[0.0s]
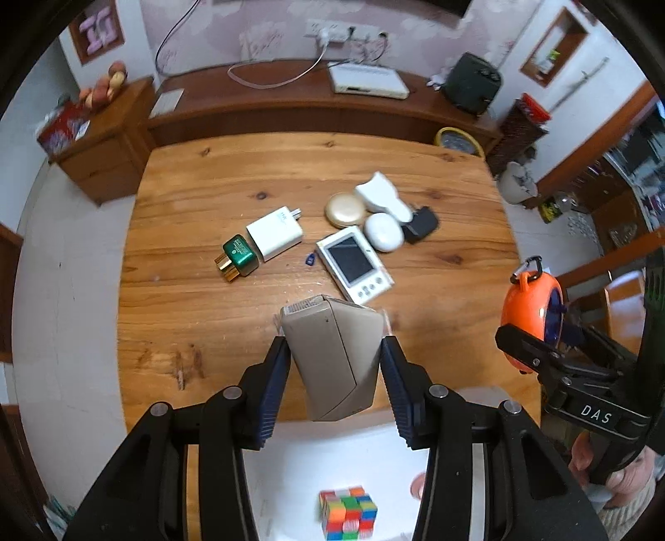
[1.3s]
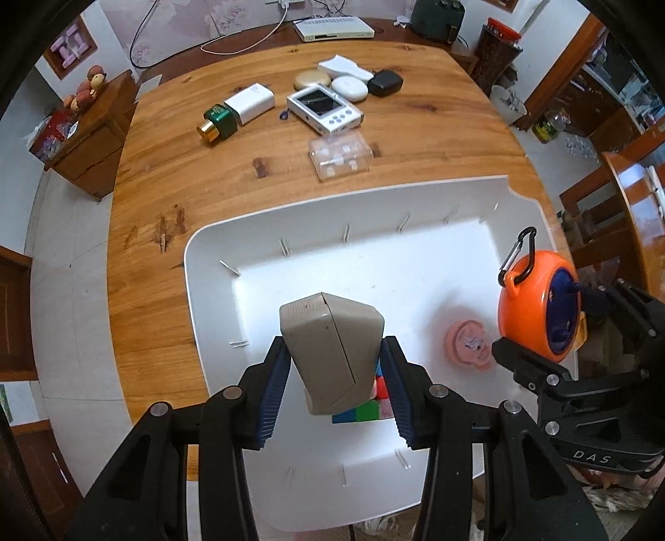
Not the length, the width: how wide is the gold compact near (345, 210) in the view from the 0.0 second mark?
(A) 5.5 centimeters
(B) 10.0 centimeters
(A)
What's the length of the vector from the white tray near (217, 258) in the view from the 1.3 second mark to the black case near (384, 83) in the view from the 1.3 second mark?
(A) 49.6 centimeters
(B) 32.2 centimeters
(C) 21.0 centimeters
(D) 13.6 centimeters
(B)
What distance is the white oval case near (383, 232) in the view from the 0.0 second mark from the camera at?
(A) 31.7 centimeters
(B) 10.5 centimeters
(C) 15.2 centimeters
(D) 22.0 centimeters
(A)
